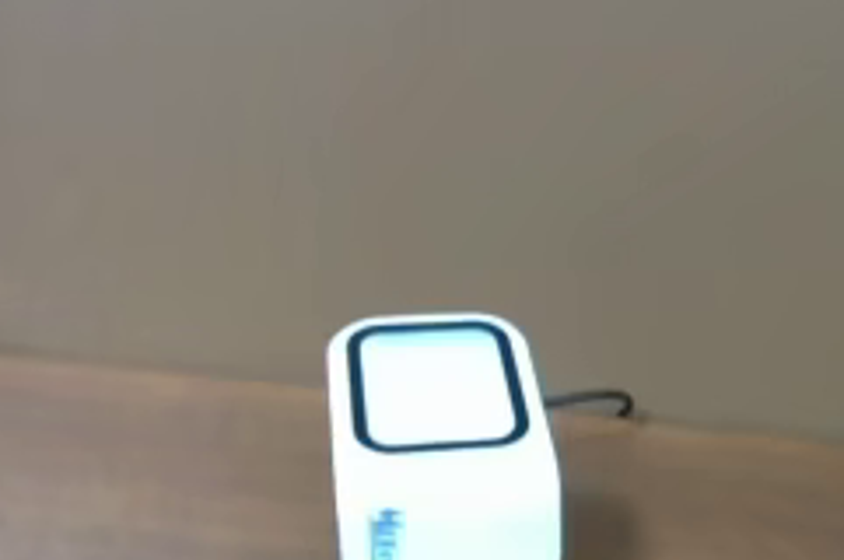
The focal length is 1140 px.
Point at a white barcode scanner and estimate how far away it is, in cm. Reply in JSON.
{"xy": [443, 449], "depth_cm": 46.6}
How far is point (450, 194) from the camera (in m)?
0.627
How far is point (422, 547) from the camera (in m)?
0.459
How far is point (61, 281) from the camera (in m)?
0.700
